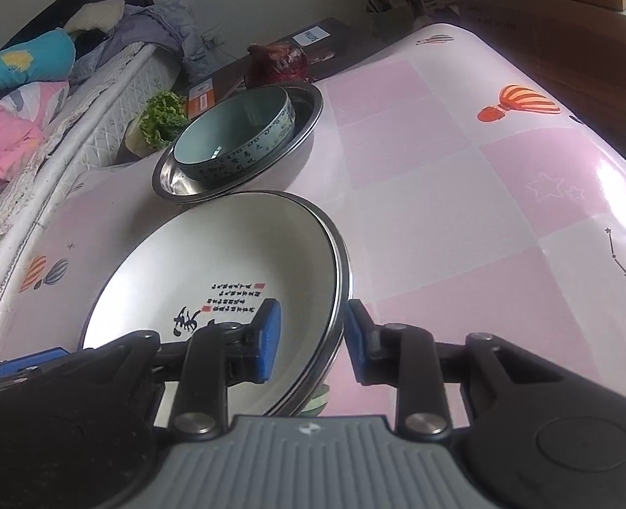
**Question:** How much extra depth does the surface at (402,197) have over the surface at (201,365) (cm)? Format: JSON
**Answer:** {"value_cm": 19.2}

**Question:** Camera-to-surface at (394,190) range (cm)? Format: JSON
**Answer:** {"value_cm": 27.9}

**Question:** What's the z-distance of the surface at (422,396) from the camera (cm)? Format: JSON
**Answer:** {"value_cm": 6.8}

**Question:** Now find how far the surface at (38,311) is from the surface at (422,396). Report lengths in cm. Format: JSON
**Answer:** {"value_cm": 44.8}

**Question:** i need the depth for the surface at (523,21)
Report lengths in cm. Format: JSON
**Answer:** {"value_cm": 69.4}

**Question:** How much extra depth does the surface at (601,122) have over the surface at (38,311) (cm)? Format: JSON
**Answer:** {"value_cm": 31.0}

